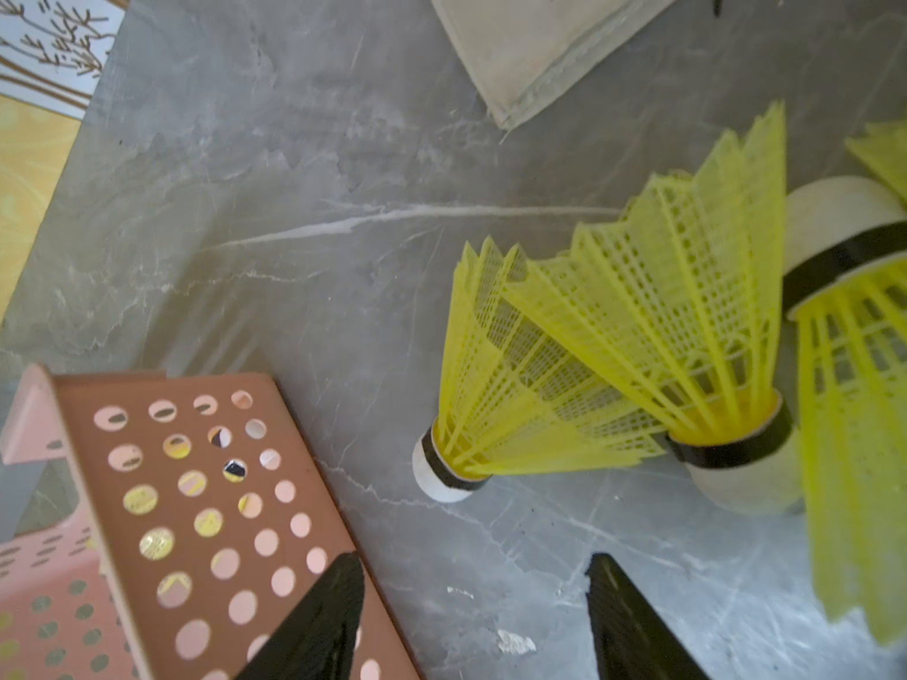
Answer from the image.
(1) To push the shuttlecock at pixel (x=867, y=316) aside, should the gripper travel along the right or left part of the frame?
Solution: right
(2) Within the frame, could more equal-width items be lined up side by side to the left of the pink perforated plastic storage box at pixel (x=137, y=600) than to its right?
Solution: no
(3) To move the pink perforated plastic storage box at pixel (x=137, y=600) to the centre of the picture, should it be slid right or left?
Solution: right
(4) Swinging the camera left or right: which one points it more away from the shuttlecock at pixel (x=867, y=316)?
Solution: left
